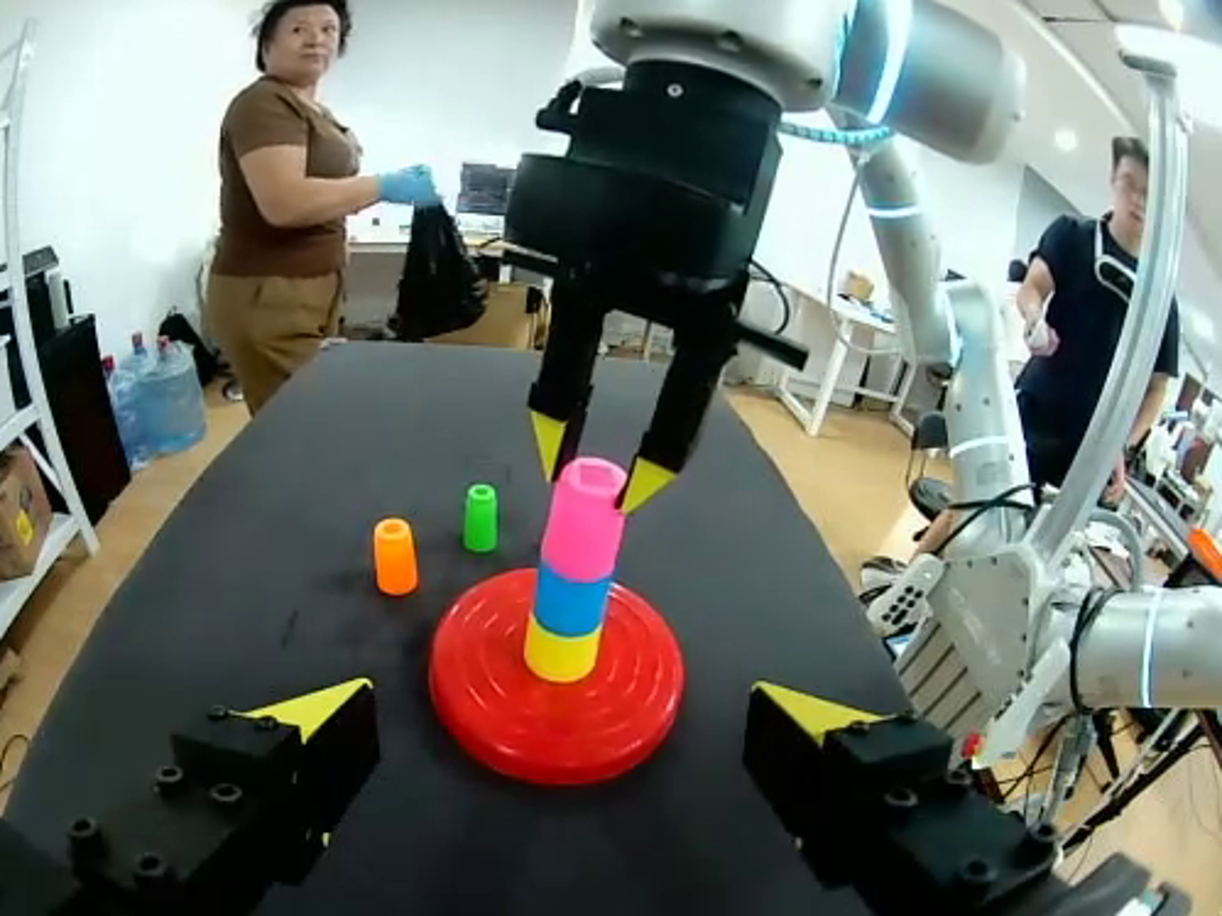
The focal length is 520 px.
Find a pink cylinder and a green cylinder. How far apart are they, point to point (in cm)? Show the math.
Pink cylinder: at (581, 540), depth ≈ 25.2 cm
Green cylinder: at (478, 500), depth ≈ 41.2 cm
Offset across the image ≈ 7.8 cm
Depth offset = 41.2 - 25.2 = 16.0 cm
Straight-line distance = √(offset across the image² + depth offset²) = √(7.8² + 16.0²) = 17.8 cm
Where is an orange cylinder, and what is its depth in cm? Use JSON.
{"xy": [393, 537], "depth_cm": 35.9}
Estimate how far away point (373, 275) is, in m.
2.614
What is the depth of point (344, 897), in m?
0.193
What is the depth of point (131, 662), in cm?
27.1
